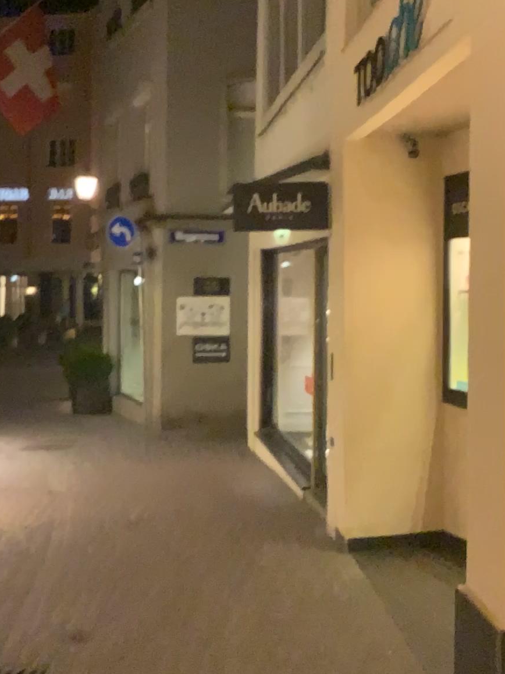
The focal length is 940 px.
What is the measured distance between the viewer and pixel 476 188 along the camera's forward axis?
10.9 feet

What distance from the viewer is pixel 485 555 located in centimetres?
351

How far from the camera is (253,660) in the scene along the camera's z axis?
176 inches

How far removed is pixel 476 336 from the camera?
3384mm

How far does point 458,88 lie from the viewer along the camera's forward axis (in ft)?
13.1

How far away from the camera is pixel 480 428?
3.46 metres

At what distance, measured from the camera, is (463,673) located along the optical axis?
12.1 feet
